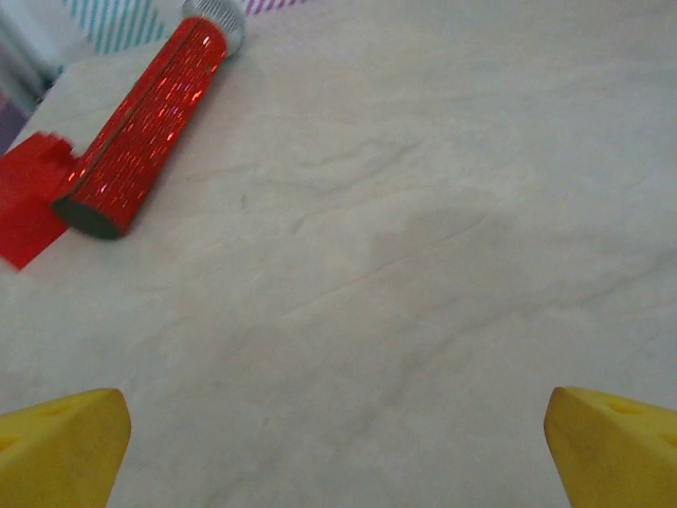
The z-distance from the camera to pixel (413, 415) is 15.0 cm.
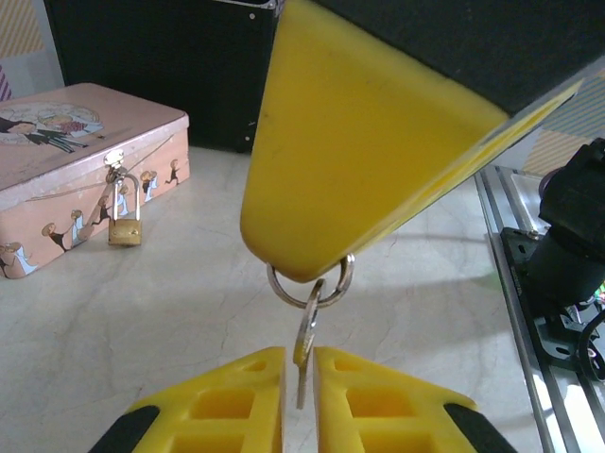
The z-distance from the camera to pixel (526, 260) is 41.3 cm.
